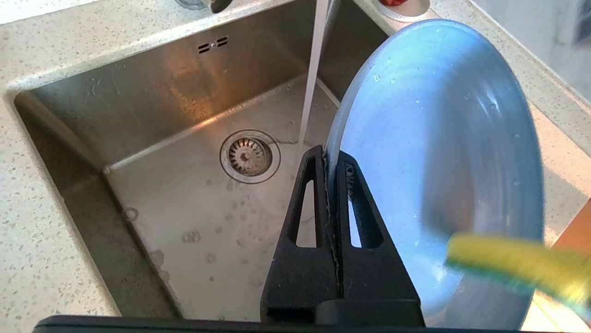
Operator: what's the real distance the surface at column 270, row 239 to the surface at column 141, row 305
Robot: Straight line: 23.5 centimetres.
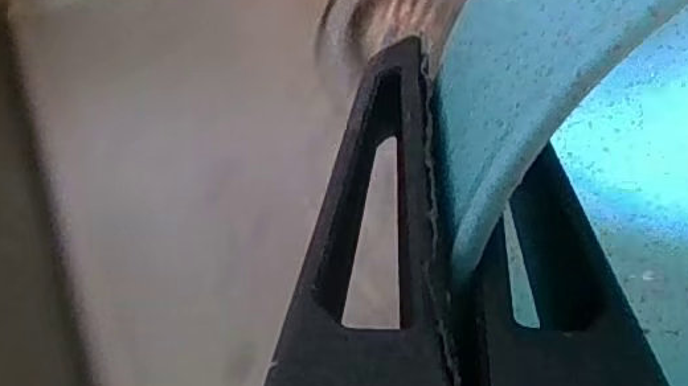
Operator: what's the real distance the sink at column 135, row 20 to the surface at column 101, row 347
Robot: Straight line: 21.0 centimetres.
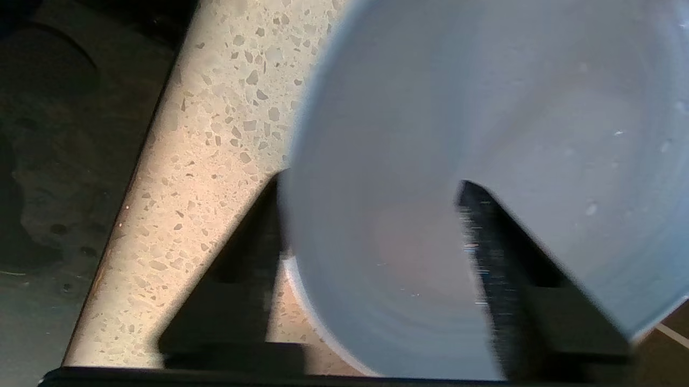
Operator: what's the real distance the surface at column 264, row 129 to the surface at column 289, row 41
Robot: Straight line: 3.2 centimetres.
